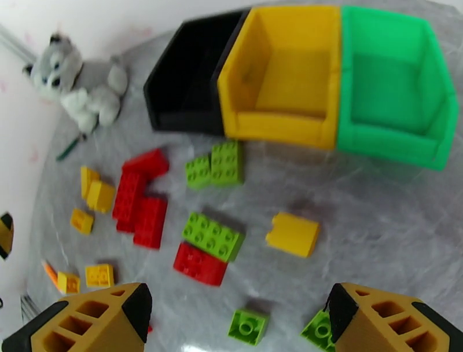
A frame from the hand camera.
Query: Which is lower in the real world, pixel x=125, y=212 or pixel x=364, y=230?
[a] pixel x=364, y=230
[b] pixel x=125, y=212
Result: [a] pixel x=364, y=230
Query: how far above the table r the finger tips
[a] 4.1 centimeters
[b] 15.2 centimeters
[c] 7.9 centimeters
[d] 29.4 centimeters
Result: [b] 15.2 centimeters
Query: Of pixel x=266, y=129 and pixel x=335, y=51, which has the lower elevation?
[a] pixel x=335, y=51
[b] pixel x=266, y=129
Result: [b] pixel x=266, y=129
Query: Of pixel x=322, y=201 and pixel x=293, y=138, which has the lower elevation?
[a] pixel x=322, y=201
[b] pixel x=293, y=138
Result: [a] pixel x=322, y=201
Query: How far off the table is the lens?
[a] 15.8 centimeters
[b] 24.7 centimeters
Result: [b] 24.7 centimeters
